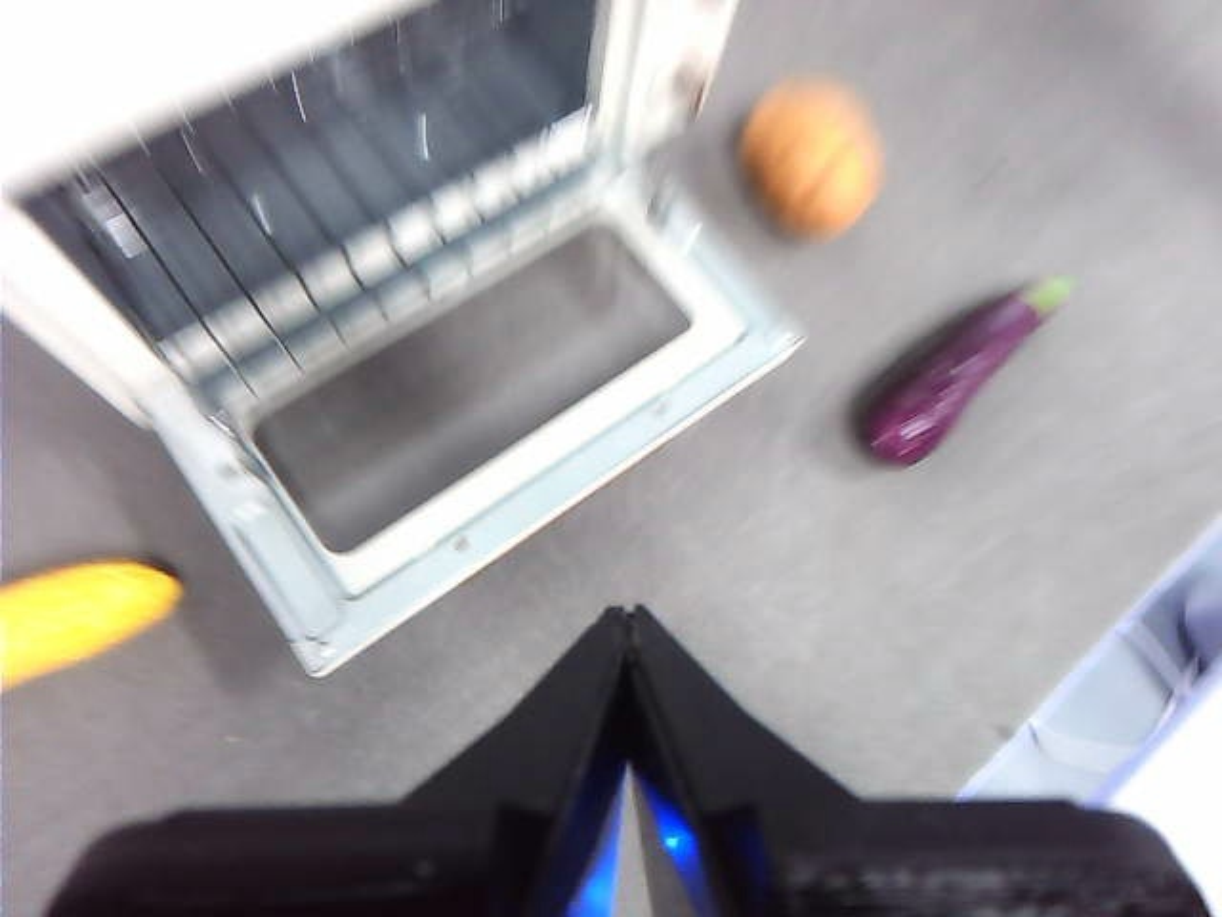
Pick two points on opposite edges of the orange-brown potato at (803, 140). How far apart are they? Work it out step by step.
True size ≈ 9.3 cm
Opposite edges: (776, 86), (847, 228)
Size in pixels = sqrt((847 - 776)^2 + (228 - 86)^2) = 159 px
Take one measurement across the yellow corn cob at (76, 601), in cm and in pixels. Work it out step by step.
True size ≈ 4.4 cm
Opposite edges: (63, 567), (97, 654)
Size in pixels = sqrt((97 - 63)^2 + (654 - 567)^2) = 93 px
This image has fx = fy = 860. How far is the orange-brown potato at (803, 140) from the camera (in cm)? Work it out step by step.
Depth = focal length * true size / size in pixels = 860 * 9.3 / 159 = 50.3 cm
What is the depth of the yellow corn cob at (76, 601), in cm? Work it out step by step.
Depth = focal length * true size / size in pixels = 860 * 4.4 / 93 = 40.7 cm
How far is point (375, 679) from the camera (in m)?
0.433
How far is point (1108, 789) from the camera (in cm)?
45.7
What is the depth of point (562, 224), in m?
0.521
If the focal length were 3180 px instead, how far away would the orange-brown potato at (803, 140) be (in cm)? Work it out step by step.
Depth = focal length * true size / size in pixels = 3180 * 9.3 / 159 = 186.0 cm
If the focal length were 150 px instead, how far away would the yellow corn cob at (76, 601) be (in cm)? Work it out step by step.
Depth = focal length * true size / size in pixels = 150 * 4.4 / 93 = 7.1 cm
